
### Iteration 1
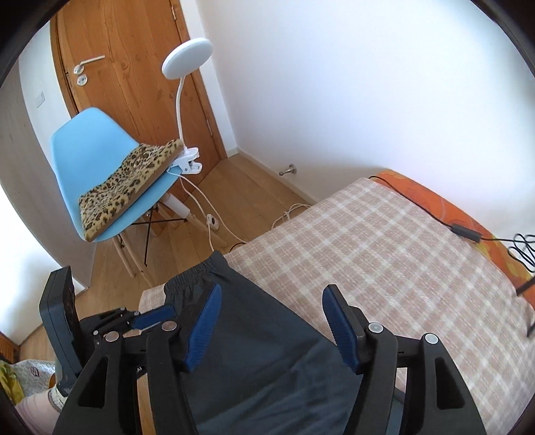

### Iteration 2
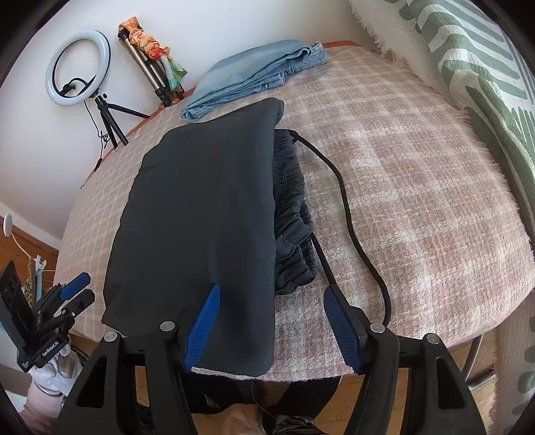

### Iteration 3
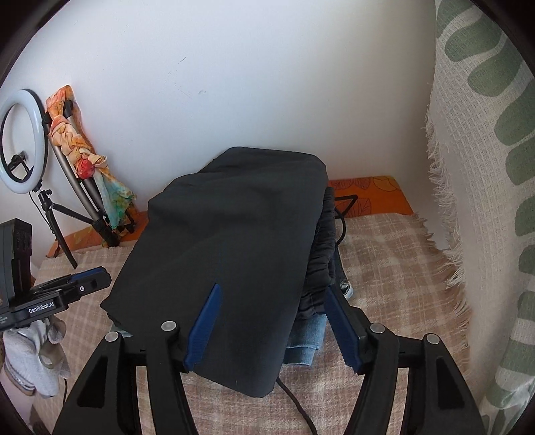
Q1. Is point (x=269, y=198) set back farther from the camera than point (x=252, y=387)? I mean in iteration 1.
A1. yes

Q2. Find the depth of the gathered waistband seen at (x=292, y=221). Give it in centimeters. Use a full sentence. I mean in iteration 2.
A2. Measured from the camera, the gathered waistband seen at (x=292, y=221) is 13.4 cm away.

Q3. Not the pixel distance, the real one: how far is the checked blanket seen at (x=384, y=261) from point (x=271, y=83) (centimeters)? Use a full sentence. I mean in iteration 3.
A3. The vector from the checked blanket seen at (x=384, y=261) to point (x=271, y=83) has a length of 25.6 cm.

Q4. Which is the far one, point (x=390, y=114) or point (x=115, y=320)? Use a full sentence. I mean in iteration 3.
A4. Between point (x=390, y=114) and point (x=115, y=320), the greater distance from the camera belongs to point (x=390, y=114).

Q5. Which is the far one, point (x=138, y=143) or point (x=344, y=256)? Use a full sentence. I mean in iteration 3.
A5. Comparing point (x=344, y=256) and point (x=138, y=143), the more distant object is point (x=138, y=143).

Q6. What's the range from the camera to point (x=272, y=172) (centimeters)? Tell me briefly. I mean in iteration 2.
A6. From the lens, point (x=272, y=172) is about 16.0 cm away.

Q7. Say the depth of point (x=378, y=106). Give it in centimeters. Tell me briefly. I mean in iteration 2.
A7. The z-distance from the camera to point (x=378, y=106) is 20.1 cm.

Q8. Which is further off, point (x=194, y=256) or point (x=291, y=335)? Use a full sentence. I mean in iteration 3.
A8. Between point (x=194, y=256) and point (x=291, y=335), the greater distance from the camera belongs to point (x=194, y=256).

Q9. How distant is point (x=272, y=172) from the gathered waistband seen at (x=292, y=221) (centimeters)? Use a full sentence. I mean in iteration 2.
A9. Measured point to point, the gathered waistband seen at (x=292, y=221) and point (x=272, y=172) are 4.9 cm apart.

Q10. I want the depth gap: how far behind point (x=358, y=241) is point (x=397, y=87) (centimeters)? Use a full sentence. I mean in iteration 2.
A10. Along the viewing axis, point (x=397, y=87) lies beyond point (x=358, y=241) by 5.7 cm.

